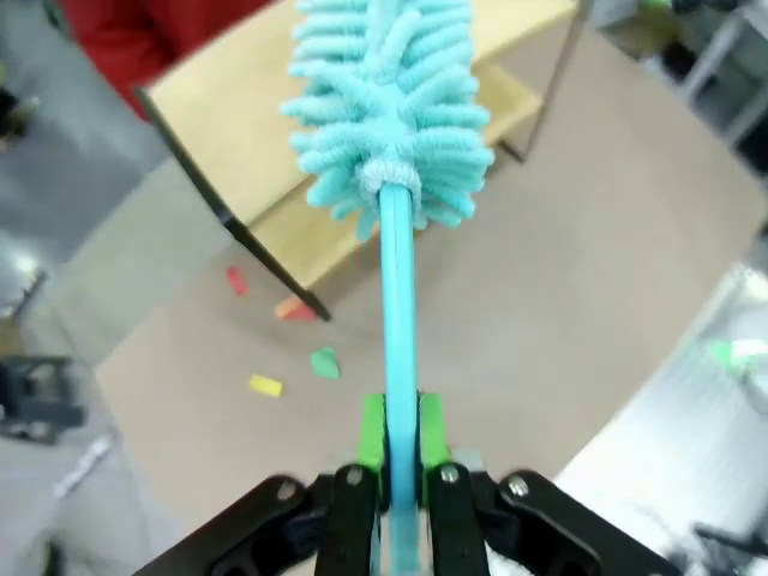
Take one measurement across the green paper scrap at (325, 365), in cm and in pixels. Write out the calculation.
Physical size ≈ 4.3 cm
Edges: (325, 347), (325, 377)
Size in pixels = 377 − 347 = 30 px
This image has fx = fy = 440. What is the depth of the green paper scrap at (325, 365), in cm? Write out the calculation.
Depth = focal length × physical size / size in pixels = 440 × 4.3 / 30 = 63.1 cm
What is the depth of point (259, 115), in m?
0.320
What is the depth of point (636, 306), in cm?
60.2
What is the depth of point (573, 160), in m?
0.668
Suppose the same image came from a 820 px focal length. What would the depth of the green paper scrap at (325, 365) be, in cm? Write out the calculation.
Depth = focal length × physical size / size in pixels = 820 × 4.3 / 30 = 117.5 cm
